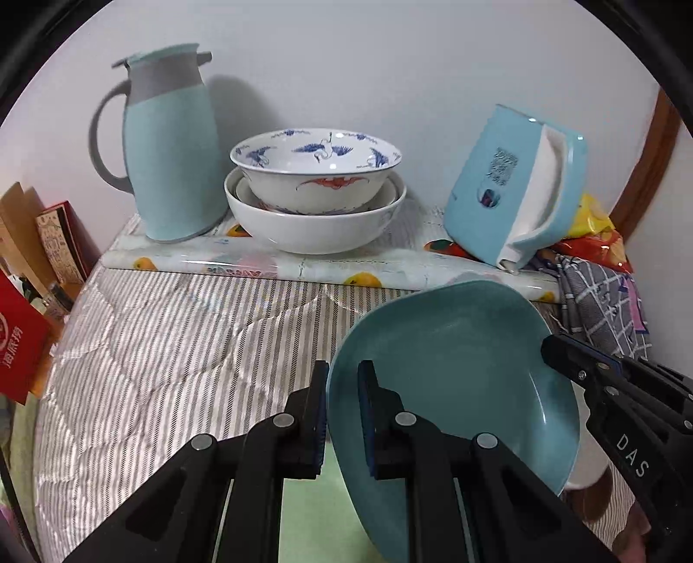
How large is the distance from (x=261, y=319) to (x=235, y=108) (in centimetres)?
29.4

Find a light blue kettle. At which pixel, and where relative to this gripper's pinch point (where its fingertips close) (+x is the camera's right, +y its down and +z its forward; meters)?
[516,191], offset (0.189, -0.155, 0.096)

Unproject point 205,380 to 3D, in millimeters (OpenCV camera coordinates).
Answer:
(-114, 66, 195)

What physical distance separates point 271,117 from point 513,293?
13.88 inches

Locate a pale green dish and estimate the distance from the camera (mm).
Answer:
(312, 511), 139 mm

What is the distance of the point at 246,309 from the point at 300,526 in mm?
192

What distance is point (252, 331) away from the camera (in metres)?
0.227

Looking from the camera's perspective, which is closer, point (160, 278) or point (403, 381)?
point (403, 381)

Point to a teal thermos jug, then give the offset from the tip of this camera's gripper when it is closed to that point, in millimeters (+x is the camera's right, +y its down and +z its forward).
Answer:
(173, 152), offset (-175, -190, 73)

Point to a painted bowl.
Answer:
(316, 169)

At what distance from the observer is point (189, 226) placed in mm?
274

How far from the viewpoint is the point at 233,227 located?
308 mm

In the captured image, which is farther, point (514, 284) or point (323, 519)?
point (514, 284)

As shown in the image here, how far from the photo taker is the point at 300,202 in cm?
21.5

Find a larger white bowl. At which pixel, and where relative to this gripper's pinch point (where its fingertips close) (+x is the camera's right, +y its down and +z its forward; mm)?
(316, 221), offset (-20, -98, 72)

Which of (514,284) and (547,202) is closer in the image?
(547,202)

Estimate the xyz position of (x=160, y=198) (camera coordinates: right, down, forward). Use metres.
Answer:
(-0.205, -0.116, 0.232)

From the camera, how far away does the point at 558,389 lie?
0.382 ft

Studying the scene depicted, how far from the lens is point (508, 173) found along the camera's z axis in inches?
8.81

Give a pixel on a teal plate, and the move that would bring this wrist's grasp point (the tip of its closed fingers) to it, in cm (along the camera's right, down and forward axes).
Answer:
(459,381), offset (6.9, 1.2, 0.9)

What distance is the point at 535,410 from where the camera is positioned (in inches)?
4.92

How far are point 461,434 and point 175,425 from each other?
0.683ft

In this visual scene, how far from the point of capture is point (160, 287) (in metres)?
0.244
